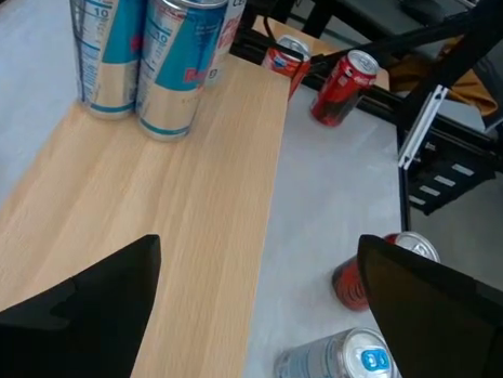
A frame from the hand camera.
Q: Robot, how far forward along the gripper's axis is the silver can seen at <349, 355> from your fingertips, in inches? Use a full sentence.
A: To be level with the silver can seen at <349, 355>, the gripper must still advance 4.6 inches.
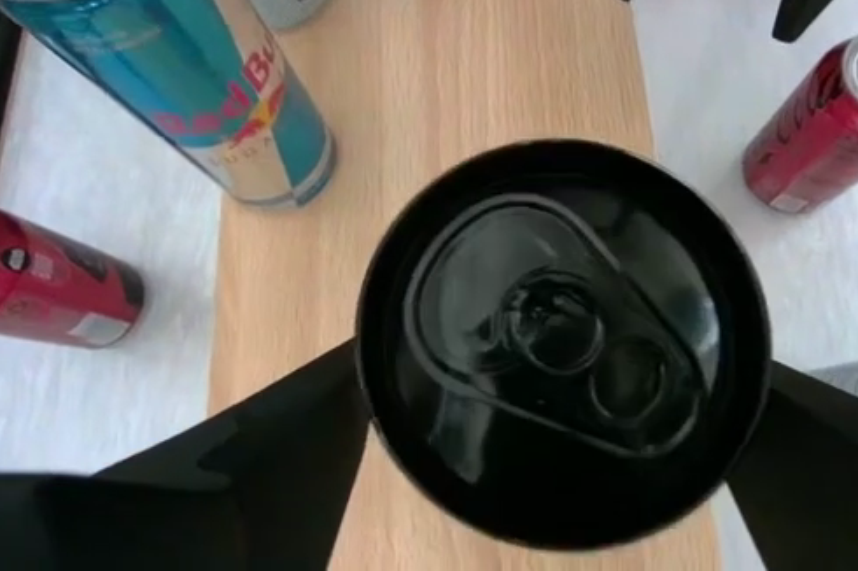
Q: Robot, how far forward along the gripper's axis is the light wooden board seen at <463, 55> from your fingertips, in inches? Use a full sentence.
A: To be level with the light wooden board seen at <463, 55>, the gripper must still advance 7.2 inches.
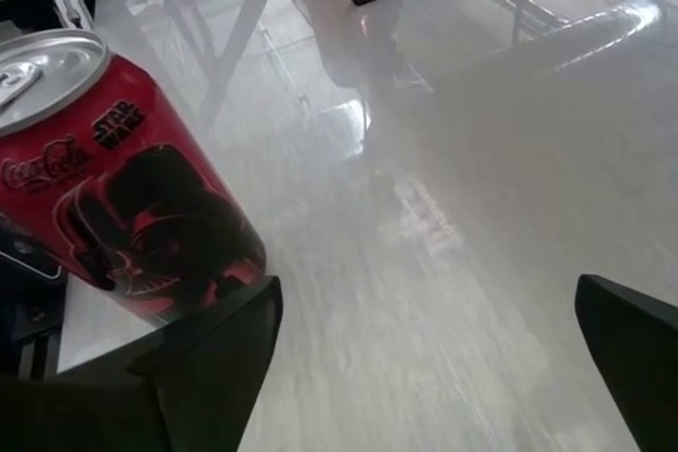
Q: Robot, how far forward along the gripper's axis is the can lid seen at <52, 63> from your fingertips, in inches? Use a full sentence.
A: To be level with the can lid seen at <52, 63>, the gripper must still advance 1.3 inches.
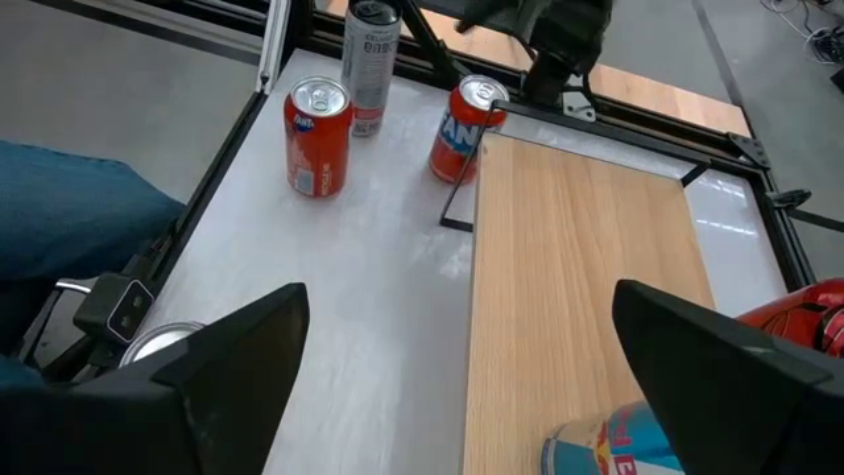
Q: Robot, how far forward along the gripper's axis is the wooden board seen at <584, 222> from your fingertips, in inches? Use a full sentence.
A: To be level with the wooden board seen at <584, 222>, the gripper must still advance 9.2 inches.
